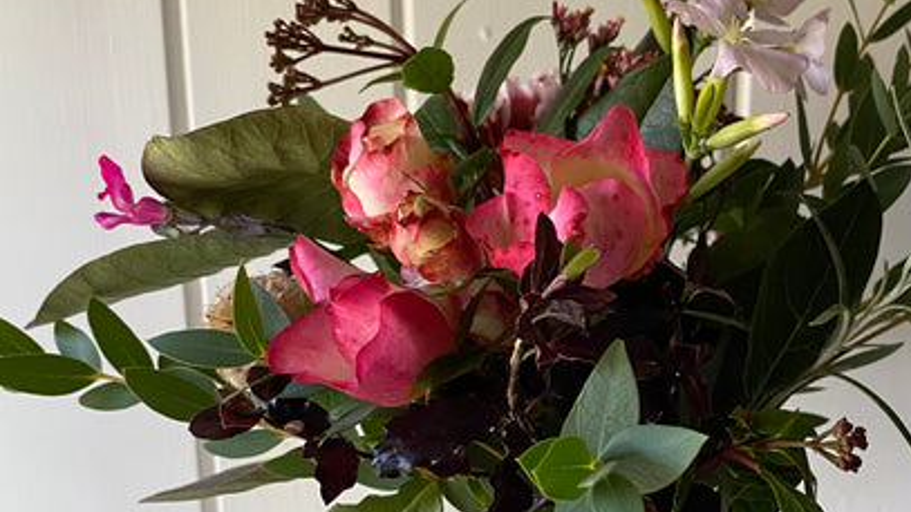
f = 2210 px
depth of the flower bud @ (x=681, y=72) - 604 millimeters.
closer: the green leaf @ (x=148, y=269) or the point at (x=12, y=182) - The green leaf @ (x=148, y=269).
range the pink rose @ (x=585, y=197) to the flower bud @ (x=681, y=72) - 51 millimeters.
